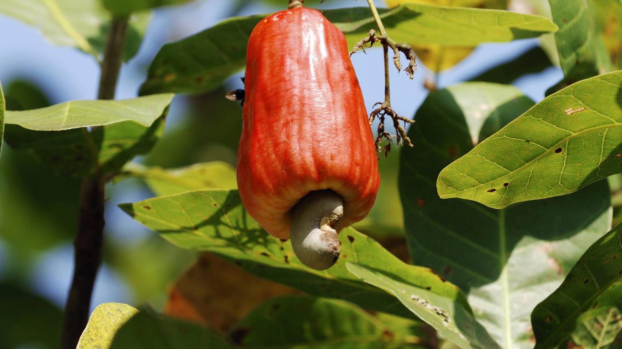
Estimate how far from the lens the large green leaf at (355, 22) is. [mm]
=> It's roughly 448 mm from the lens.
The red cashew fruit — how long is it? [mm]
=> About 96 mm, I think.
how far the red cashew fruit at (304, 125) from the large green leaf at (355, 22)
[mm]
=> Just about 102 mm.
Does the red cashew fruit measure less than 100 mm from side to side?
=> Yes
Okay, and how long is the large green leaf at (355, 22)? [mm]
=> Best guess, 186 mm.
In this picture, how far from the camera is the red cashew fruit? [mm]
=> 362 mm or so.
